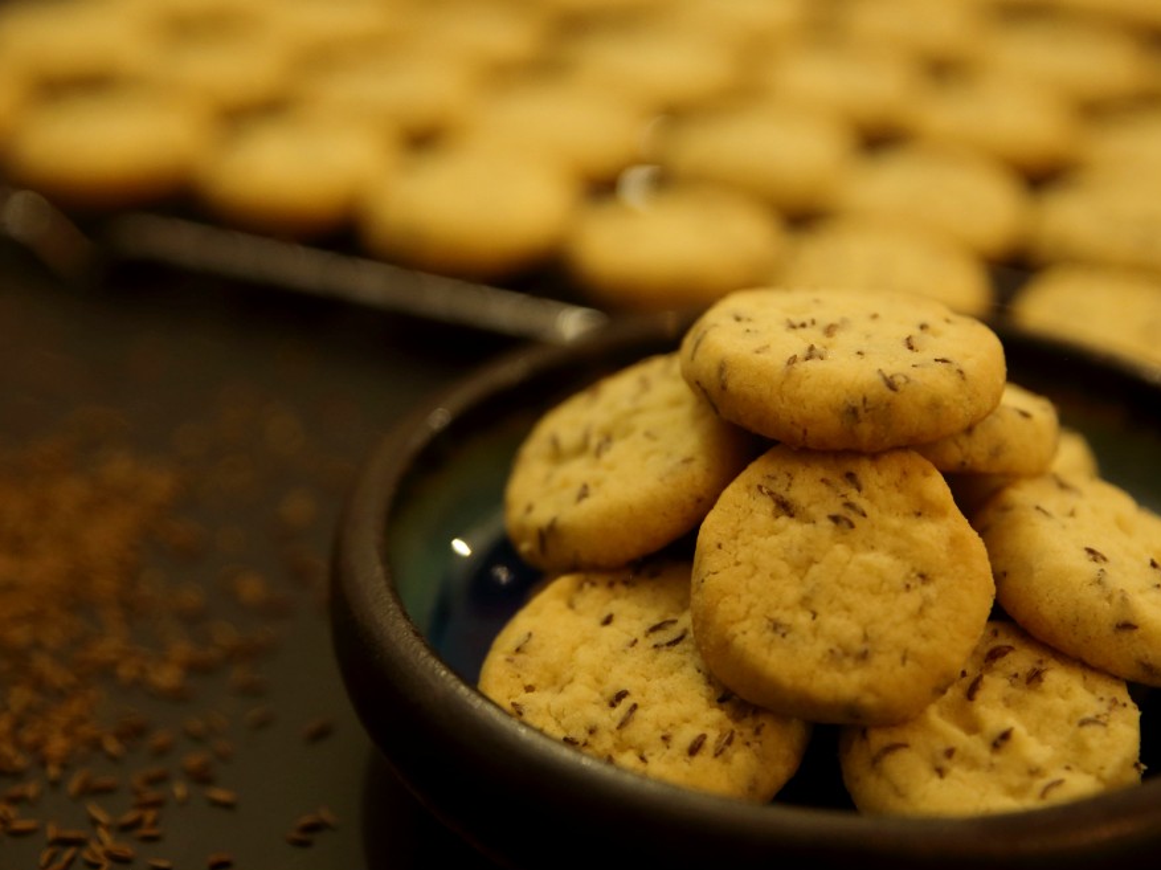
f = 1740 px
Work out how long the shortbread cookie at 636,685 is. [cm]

Around 4.4 cm long.

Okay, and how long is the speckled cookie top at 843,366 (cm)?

Estimated 4.4 cm.

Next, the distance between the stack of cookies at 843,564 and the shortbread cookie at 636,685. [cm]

It comes to 3.3 cm.

